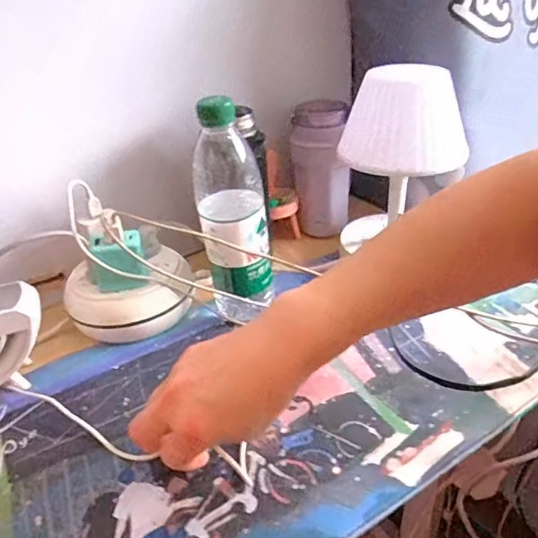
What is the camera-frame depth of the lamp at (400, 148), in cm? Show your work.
Edge pixels: (375, 66), (374, 236)
Actual size across the view ≈ 18.4 cm
Size in pixels = sqrt((375 - 374)^2 + (236 - 66)^2) = 170 px
Focal length ≈ 500 px
Distance from the camera = focal length * actual size / size in pixels = 500 * 18.4 / 170 = 54.1 cm
